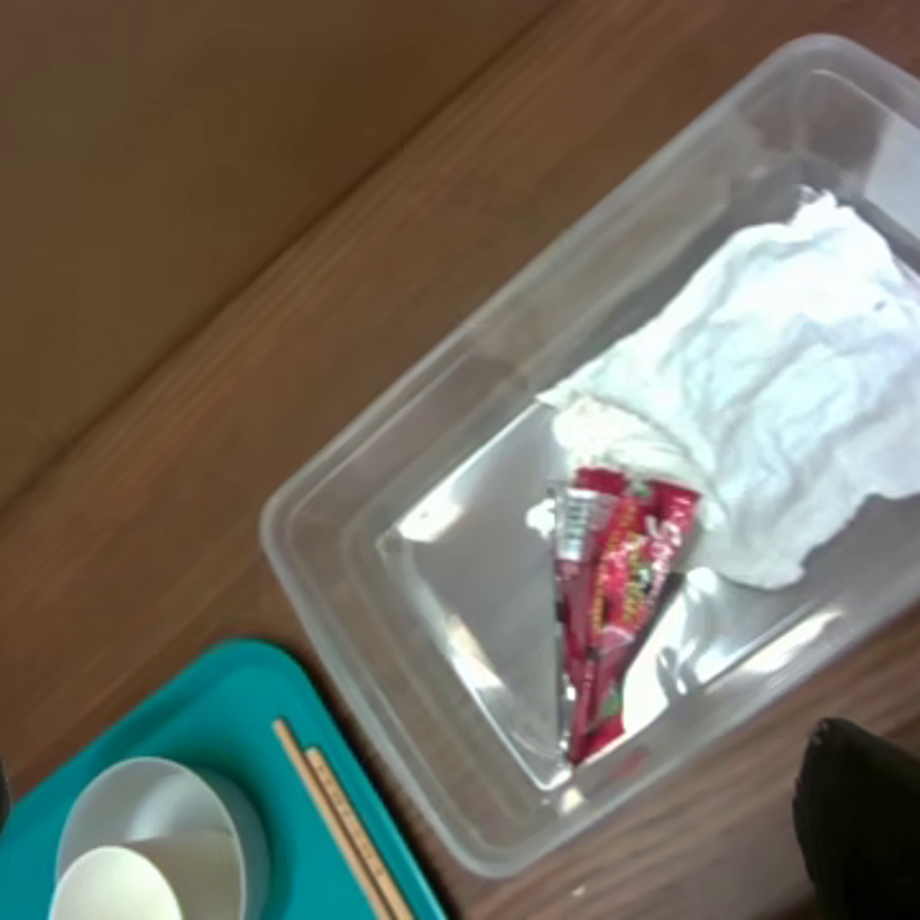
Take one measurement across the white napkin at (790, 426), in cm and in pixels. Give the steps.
True size ~ 12.9 cm
Opposite edges: (680, 293), (858, 508)
Size in pixels = sqrt((858 - 680)**2 + (508 - 293)**2) = 279 px
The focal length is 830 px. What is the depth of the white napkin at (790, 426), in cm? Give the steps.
Distance = focal length * true size / size in pixels = 830 * 12.9 / 279 = 38.4 cm
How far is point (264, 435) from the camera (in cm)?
51.4
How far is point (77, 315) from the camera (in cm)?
48.4
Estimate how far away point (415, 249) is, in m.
0.50
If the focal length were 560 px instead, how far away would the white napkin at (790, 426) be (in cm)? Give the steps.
Distance = focal length * true size / size in pixels = 560 * 12.9 / 279 = 25.9 cm
